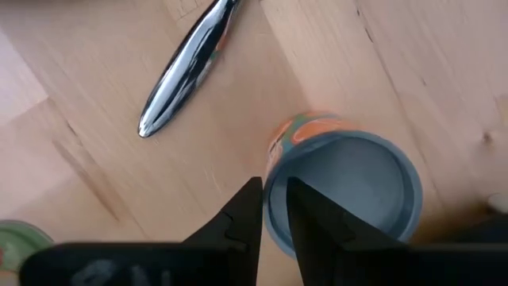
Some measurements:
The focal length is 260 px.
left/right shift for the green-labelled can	Left: 17.3 cm
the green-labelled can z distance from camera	18.1 cm
